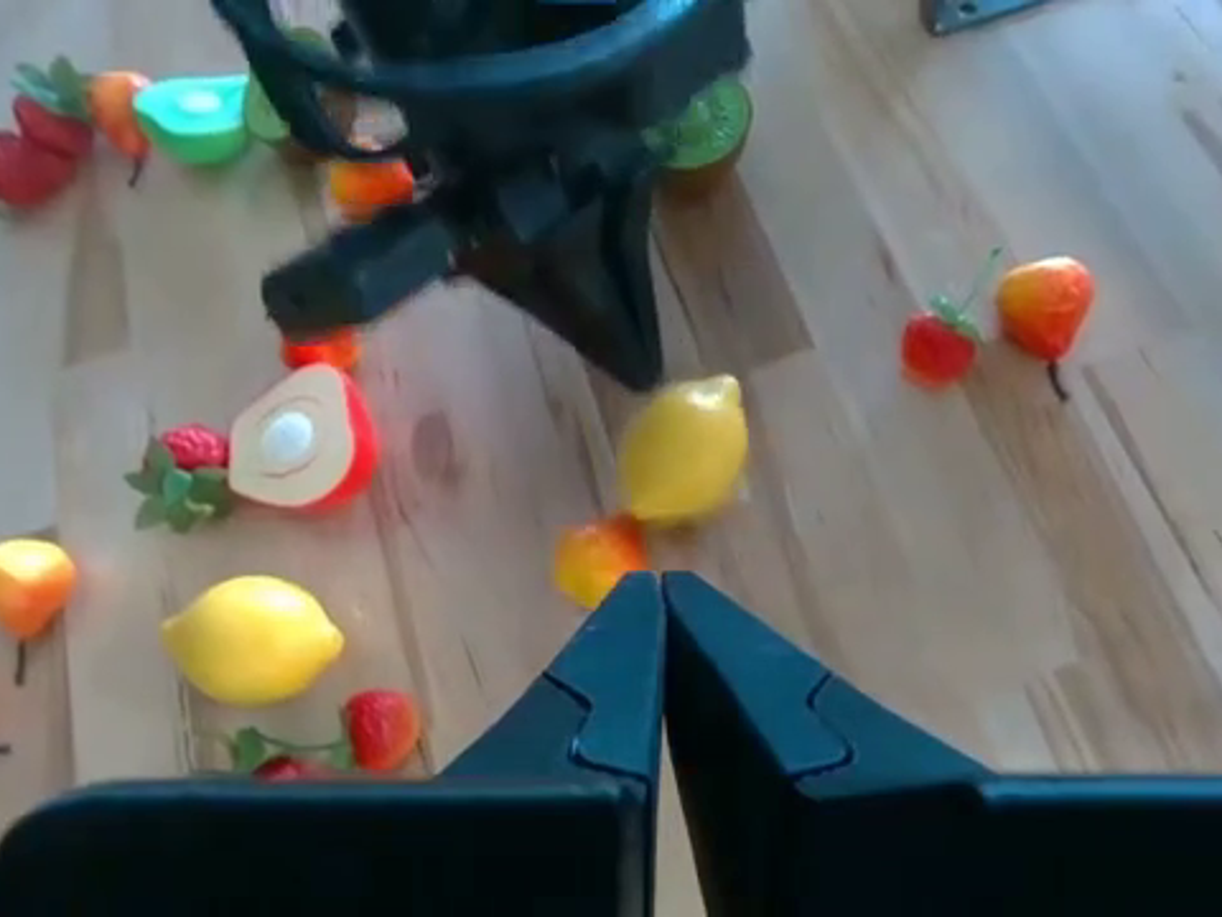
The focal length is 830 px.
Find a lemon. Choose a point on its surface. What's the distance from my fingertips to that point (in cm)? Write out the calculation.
Where the fingertips would meet: pixel (672, 599), depth ≈ 10.9 cm
Lemon: pixel (255, 638), depth ≈ 26.6 cm
Ahead = object depth - fingertip depth = 26.6 - 10.9 = 15.7 cm
Right of the fingertips ≈ -12.0 cm
Down from the fingertips ≈ 3.9 cm
Straight-line distance = sqrt(ahead^2 + right^2 + down^2) = sqrt(15.7^2 + (-12.0)^2 + 3.9^2) = 20.1 cm
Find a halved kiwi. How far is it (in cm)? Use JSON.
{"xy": [703, 136], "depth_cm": 32.0}
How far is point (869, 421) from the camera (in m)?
0.309
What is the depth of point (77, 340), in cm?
35.6
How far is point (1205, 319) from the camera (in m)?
0.308
